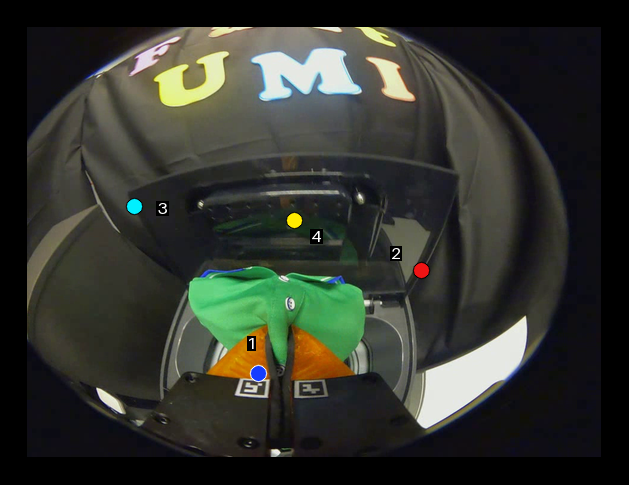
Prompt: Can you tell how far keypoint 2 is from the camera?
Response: About 249 mm.

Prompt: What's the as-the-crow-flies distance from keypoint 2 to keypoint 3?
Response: Straight line: 396 mm.

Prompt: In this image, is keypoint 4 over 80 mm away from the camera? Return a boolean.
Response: true

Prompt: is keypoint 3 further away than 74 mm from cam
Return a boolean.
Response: true

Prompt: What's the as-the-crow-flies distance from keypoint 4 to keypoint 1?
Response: ~148 mm

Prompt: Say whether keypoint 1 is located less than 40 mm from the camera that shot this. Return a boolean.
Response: false

